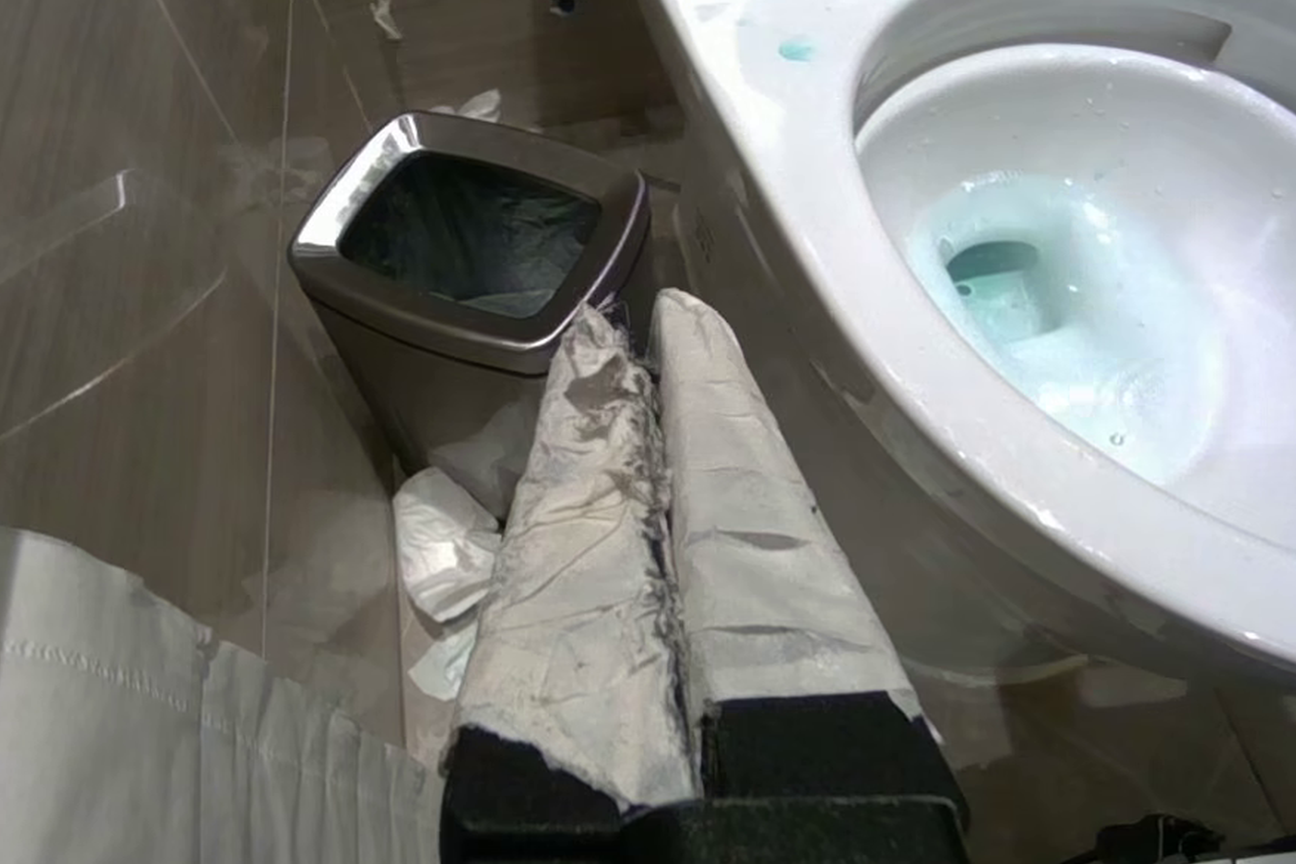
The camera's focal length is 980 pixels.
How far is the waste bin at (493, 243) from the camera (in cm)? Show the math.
Real size ≈ 23.7 cm
Edges: (373, 410), (565, 145)
Size in pixels = √((565 − 373)² + (410 − 145)²) = 327 px
Depth = focal length × real size ÷ size in pixels = 980 × 23.7 ÷ 327 = 71.0 cm
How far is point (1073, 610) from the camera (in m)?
0.39
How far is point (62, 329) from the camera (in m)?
0.36
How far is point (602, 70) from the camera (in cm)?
107.1
